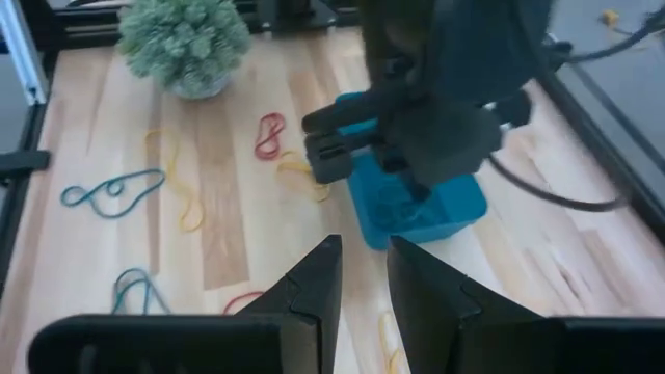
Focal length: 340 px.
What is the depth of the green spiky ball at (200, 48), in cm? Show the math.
True size ≈ 14.2 cm
Edge pixels: (118, 48), (247, 48)
Size in the image = 247 - 118 = 129 px
Distance = focal length · true size / size in the image = 340 · 14.2 / 129 = 37.4 cm
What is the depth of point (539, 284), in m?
0.376
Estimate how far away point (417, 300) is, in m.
0.080
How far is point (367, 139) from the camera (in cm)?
28.1
